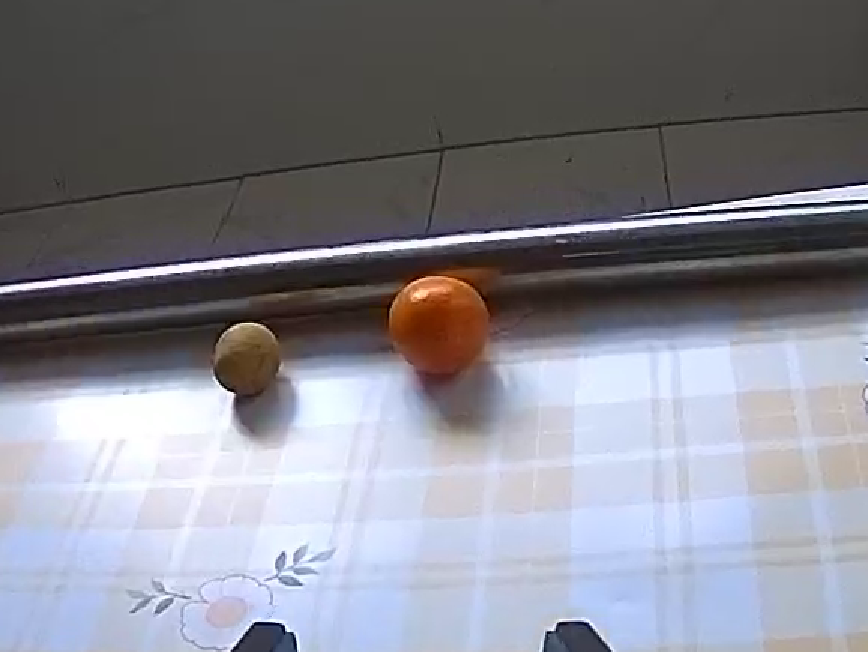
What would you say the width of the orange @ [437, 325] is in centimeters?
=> 3.7 cm.
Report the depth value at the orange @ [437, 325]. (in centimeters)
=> 40.3 cm.
